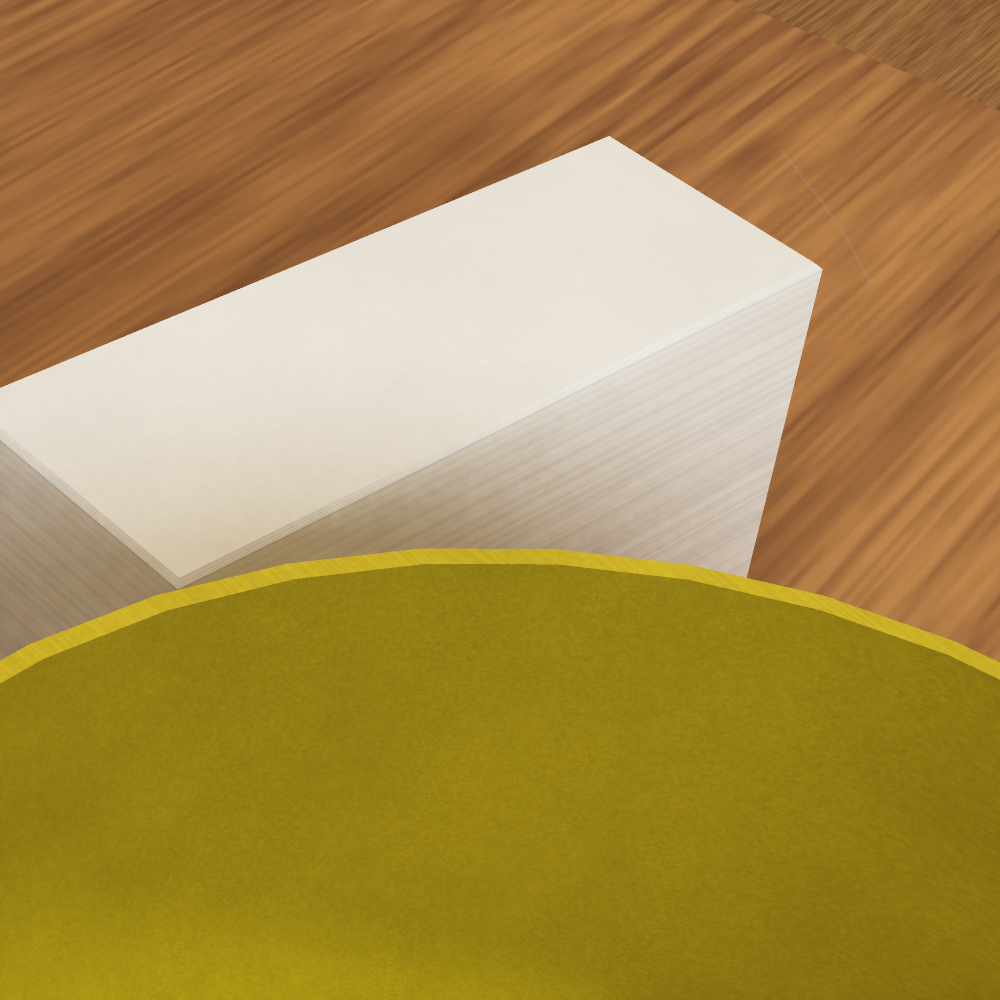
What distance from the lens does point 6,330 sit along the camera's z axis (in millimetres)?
542

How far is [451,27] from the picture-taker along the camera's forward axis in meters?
0.671

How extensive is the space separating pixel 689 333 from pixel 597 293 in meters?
0.018

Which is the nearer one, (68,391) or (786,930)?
(786,930)

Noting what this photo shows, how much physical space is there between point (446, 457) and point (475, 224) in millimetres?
66

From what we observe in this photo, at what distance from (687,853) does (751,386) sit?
0.130m

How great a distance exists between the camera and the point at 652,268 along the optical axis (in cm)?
44.8

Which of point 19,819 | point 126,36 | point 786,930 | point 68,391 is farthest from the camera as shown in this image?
point 126,36

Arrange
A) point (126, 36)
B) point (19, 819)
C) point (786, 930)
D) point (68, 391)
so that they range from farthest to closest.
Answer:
point (126, 36), point (68, 391), point (786, 930), point (19, 819)

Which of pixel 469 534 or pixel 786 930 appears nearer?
pixel 786 930

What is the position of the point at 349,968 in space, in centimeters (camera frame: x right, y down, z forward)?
(-2.1, 6.7, 36.4)

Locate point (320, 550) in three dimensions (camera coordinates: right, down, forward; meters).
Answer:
(-0.027, 0.008, 0.389)

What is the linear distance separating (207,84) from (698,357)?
0.232 metres

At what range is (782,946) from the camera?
1.171 feet

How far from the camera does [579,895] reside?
0.360 metres

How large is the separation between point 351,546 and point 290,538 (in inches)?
0.61

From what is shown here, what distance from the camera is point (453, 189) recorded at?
0.609 metres

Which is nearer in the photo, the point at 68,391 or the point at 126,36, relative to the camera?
the point at 68,391

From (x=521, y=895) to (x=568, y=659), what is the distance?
44 millimetres

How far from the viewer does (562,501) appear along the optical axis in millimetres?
434

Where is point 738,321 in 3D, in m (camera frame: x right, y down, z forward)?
(0.041, -0.031, 0.444)

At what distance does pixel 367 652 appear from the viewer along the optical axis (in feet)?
1.073

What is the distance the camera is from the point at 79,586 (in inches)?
15.30
